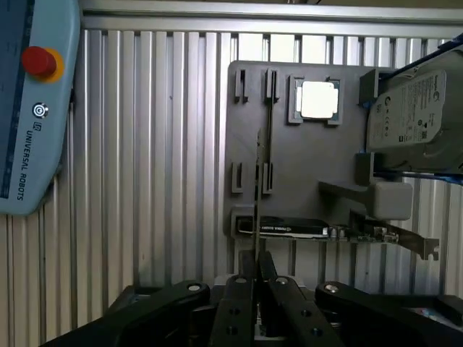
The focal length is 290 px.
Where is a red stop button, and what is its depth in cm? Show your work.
Position in the image: (39, 63)
Edge pixels: (39, 47), (39, 76)
Size in the image = 76 - 47 = 29 px
Actual size ≈ 2.9 cm
Depth = focal length × actual size / size in the image = 290 × 2.9 / 29 = 29.0 cm
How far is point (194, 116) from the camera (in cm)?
35.4
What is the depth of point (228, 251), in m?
0.361
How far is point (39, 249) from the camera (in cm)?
35.6
